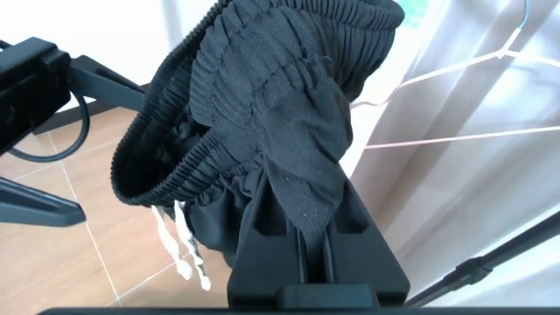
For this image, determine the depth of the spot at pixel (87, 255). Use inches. 42.7 in.
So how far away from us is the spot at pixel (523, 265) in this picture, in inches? 25.8 in.
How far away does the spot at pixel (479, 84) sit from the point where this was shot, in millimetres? 523 mm.
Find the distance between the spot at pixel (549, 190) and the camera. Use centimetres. 50.1 cm.
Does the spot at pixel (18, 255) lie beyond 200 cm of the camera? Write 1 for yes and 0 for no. 0
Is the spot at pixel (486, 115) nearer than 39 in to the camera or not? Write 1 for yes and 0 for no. 1
